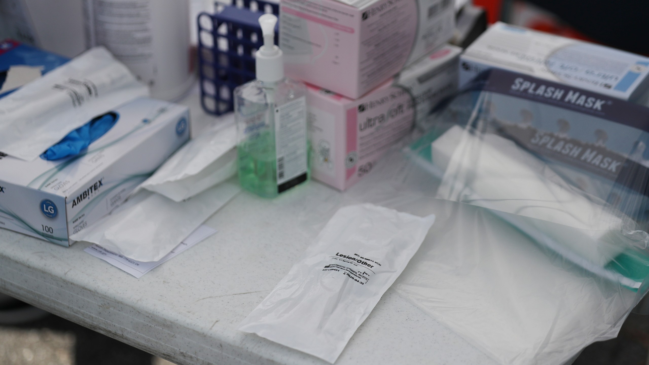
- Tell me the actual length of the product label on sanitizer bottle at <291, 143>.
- I'd say 9.0 centimetres.
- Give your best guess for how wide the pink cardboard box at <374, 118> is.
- About 10.8 centimetres, judging by the image.
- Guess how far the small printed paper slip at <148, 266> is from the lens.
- Approximately 68.9 centimetres.
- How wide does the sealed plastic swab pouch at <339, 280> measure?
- Something like 7.7 centimetres.
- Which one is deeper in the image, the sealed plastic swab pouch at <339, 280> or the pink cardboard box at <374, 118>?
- The pink cardboard box is further.
